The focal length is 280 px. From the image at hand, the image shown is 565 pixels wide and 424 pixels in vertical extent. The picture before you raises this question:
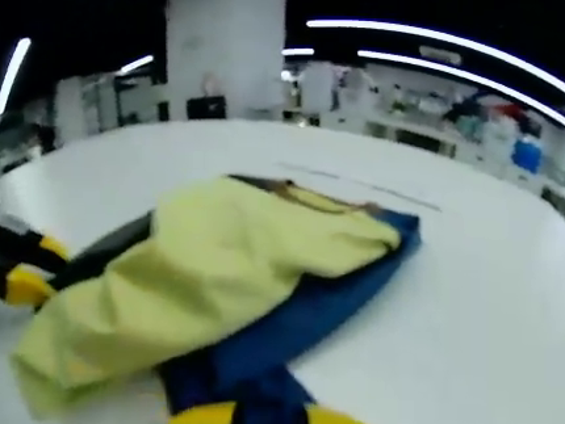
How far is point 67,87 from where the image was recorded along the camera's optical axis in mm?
3910

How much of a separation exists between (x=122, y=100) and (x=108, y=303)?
6361mm

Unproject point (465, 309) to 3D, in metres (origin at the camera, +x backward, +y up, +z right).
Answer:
(-0.174, -0.067, 0.148)

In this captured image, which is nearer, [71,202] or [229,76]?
[71,202]

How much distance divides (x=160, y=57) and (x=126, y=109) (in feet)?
9.472

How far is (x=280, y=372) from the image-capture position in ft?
0.389

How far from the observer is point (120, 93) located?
4.864 meters

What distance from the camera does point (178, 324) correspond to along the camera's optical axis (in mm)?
113

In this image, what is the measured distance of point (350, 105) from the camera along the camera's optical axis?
7.544 feet

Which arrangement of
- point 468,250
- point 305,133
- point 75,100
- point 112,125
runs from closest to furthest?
point 468,250 → point 305,133 → point 75,100 → point 112,125

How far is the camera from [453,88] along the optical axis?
4.864 meters

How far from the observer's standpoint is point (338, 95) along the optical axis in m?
2.326

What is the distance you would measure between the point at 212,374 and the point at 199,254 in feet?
0.202

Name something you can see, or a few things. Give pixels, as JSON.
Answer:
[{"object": "white pillar", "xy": [227, 41]}]

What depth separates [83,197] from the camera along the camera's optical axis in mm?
380

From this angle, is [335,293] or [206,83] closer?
[335,293]

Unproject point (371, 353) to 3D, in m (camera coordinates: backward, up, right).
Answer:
(-0.139, -0.079, 0.053)

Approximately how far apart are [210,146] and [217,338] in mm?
627
